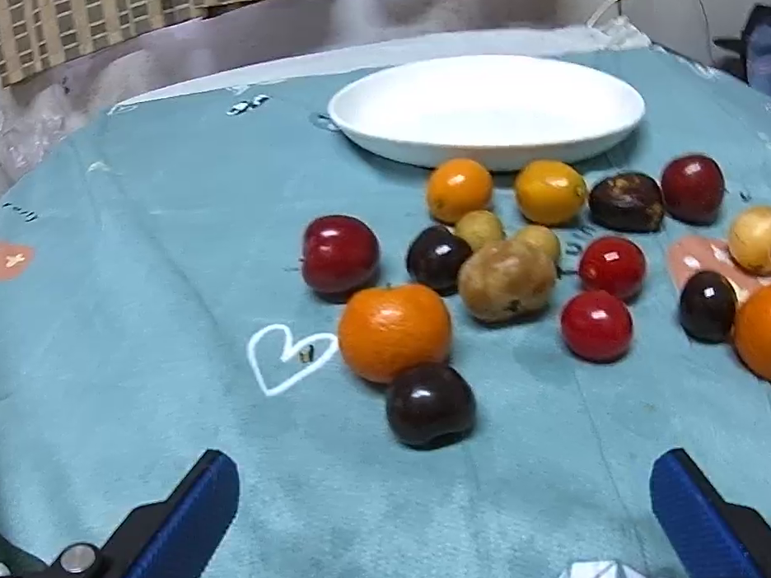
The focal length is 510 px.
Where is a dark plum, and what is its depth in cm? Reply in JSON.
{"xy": [429, 405], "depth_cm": 16.6}
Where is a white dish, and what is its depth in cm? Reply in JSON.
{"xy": [487, 111], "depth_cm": 42.4}
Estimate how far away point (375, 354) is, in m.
0.182
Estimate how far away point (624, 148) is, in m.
0.356
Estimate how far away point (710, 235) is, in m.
0.262
